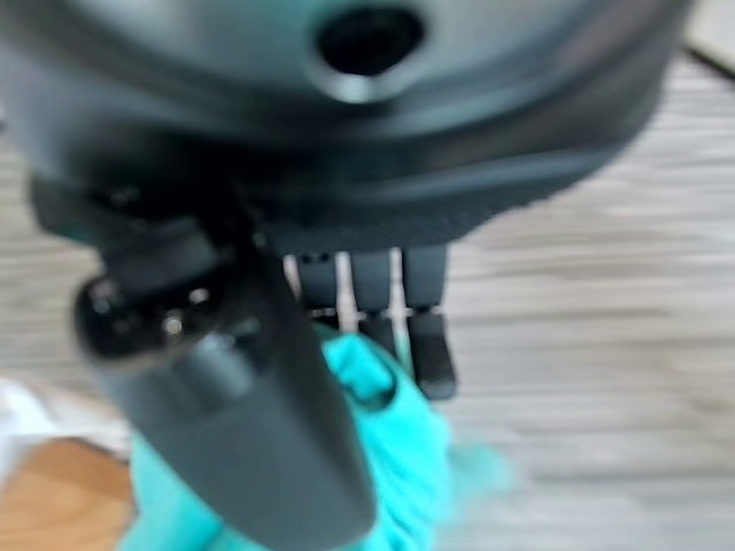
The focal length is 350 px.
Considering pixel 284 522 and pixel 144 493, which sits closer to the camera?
pixel 284 522

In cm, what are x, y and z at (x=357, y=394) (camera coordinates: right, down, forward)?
(-0.3, 4.1, 13.3)

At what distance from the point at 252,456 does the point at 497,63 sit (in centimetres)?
7.3

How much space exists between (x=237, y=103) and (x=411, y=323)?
0.423 feet

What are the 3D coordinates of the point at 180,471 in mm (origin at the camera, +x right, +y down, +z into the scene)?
(-32, 32, 61)

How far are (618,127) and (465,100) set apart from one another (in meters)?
0.028

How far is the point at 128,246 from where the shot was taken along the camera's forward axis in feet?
0.175

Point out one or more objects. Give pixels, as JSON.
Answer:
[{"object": "teal cloth", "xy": [402, 460]}]

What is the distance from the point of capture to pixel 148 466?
12.5cm

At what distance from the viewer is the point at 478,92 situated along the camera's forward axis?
49 millimetres

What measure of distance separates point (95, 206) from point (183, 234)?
0.61 inches

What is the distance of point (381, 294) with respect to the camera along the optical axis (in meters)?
0.169

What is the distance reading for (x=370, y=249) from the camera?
0.079m

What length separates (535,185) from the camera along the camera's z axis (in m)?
0.060

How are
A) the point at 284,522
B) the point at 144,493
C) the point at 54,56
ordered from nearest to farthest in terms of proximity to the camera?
1. the point at 54,56
2. the point at 284,522
3. the point at 144,493

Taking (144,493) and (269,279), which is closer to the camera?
(269,279)

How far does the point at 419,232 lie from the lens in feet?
0.243

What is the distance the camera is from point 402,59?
4.8cm
